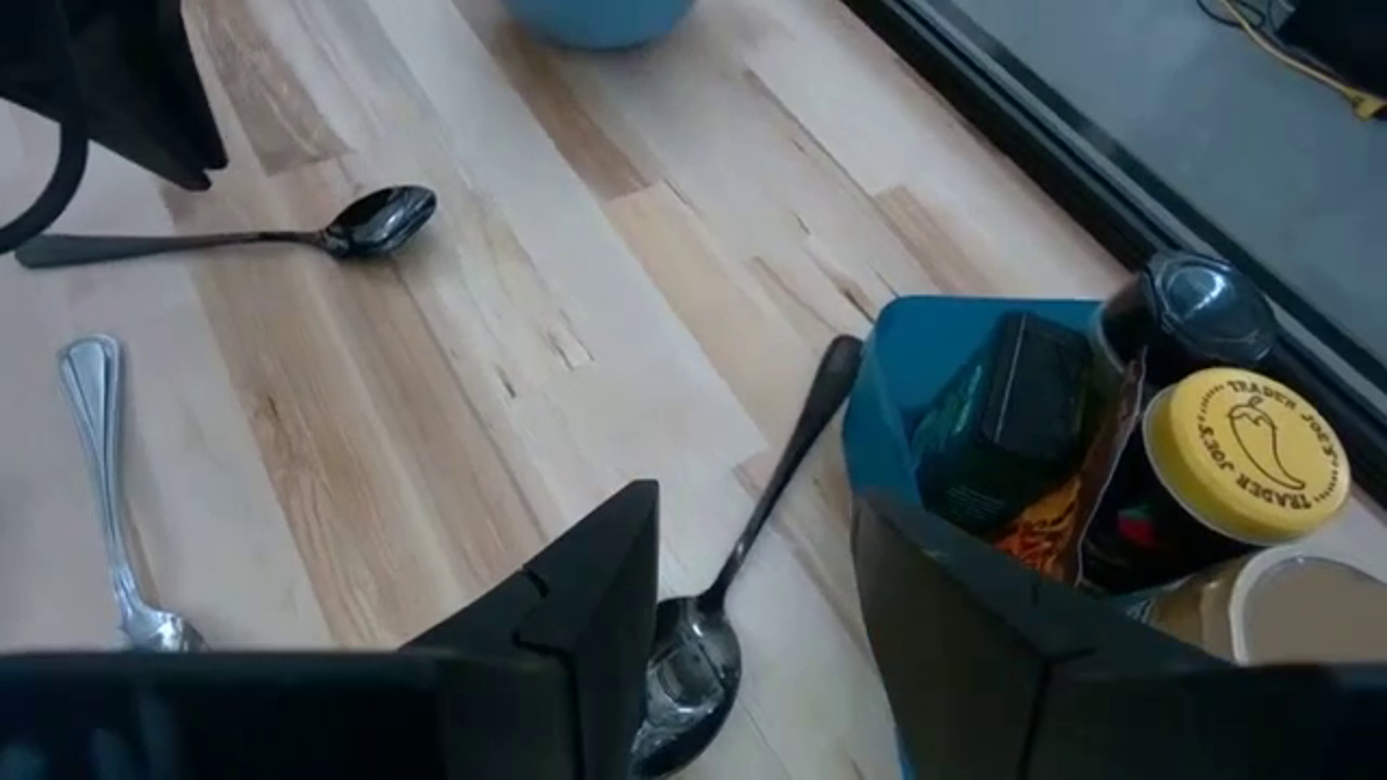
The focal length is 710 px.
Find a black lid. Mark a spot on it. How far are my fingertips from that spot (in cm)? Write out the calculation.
Where the fingertips would meet: at (762, 514), depth ~ 10.9 cm
Black lid: at (1210, 310), depth ~ 21.5 cm
Forward = object depth - fingertip depth = 21.5 - 10.9 = 10.6 cm
Right of the fingertips ~ 14.8 cm
Down from the fingertips ~ -4.4 cm
Distance = sqrt(forward**2 + right**2 + down**2) = sqrt(10.6**2 + 14.8**2 + (-4.4)**2) = 18.7 cm
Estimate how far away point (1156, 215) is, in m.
0.366
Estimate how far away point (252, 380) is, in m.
0.281
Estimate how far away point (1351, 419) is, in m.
0.315
